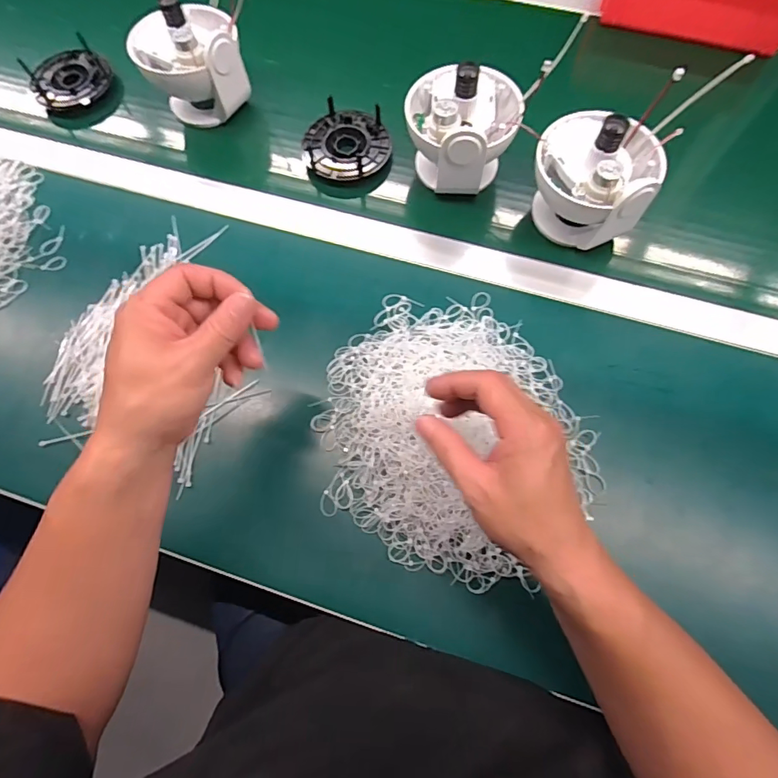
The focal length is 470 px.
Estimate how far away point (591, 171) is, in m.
0.416
